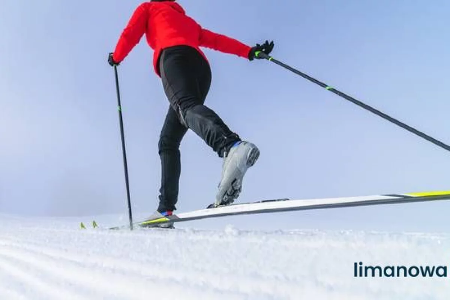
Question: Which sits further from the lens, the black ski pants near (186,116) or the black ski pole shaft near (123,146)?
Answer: black ski pole shaft

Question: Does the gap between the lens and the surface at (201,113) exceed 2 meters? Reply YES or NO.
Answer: YES.

